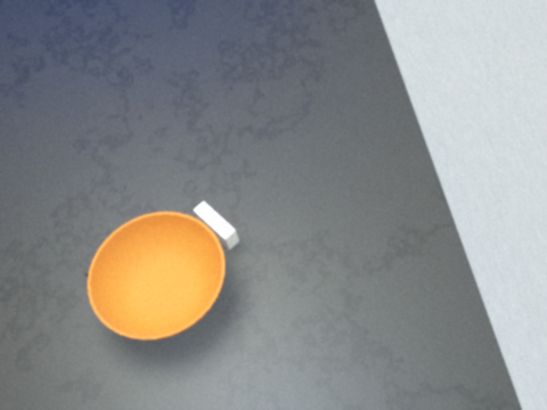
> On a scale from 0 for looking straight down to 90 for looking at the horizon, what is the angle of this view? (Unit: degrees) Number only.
33
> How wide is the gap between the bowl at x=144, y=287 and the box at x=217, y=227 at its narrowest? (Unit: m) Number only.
0.016
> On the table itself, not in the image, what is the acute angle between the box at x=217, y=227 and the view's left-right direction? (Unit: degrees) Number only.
47
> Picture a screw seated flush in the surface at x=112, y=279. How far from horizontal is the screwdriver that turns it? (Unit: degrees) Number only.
41
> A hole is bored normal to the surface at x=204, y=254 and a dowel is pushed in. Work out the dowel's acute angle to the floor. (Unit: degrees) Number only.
43
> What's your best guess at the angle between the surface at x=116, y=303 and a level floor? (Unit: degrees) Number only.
44
